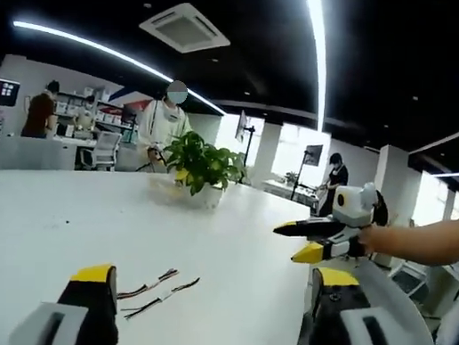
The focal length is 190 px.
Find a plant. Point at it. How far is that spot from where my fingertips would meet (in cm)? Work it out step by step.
Where the fingertips would meet: pixel (213, 255), depth ≈ 12.4 cm
Plant: pixel (198, 161), depth ≈ 79.0 cm
Forward = object depth − fingertip depth = 79.0 − 12.4 = 66.6 cm
Right of the fingertips ≈ -7.4 cm
Down from the fingertips ≈ -14.1 cm
Straight-line distance = √(forward² + right² + down²) = √(66.6² + (-7.4)² + (-14.1)²) = 68.5 cm
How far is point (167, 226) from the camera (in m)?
0.584
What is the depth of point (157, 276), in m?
0.335
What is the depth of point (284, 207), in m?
1.406
